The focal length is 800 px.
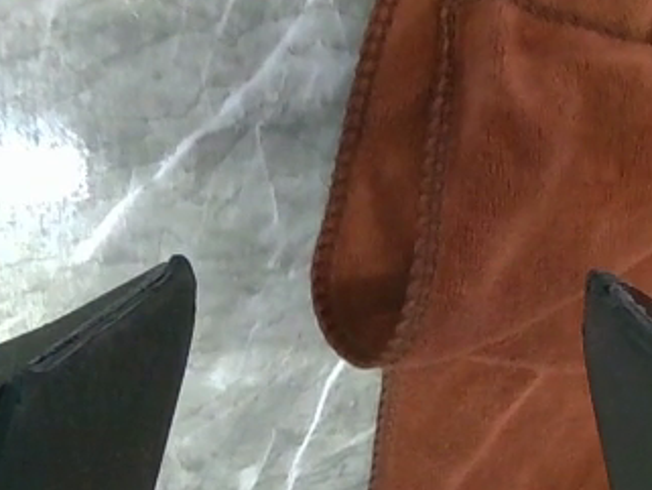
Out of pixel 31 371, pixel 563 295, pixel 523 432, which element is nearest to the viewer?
pixel 31 371

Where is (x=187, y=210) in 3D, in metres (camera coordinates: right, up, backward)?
(-0.035, 0.009, -0.208)

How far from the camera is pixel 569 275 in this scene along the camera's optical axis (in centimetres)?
20.2

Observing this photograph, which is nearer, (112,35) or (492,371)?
(112,35)

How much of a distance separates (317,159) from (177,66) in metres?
0.042

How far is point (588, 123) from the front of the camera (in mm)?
187

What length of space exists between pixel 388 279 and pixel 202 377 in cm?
6.0

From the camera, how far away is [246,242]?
0.215 meters

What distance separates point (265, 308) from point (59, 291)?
53 millimetres

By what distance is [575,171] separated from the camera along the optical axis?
19.0cm

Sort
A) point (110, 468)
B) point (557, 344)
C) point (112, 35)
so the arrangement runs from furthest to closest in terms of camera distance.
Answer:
point (557, 344) > point (112, 35) > point (110, 468)

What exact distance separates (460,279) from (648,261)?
7.2 cm

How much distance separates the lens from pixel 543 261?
0.197 meters

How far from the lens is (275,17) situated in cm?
19.0

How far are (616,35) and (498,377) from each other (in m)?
0.108

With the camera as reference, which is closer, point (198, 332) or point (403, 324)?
point (403, 324)

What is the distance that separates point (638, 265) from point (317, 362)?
9.8cm

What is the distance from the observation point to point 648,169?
191 mm

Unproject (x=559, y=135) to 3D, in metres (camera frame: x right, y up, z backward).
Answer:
(0.057, 0.027, -0.188)

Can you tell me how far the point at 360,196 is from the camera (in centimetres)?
20.9

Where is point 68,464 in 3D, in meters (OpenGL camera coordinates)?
(-0.032, -0.027, -0.105)

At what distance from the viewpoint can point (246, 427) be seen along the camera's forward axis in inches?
9.52

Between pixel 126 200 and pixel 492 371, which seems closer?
pixel 126 200
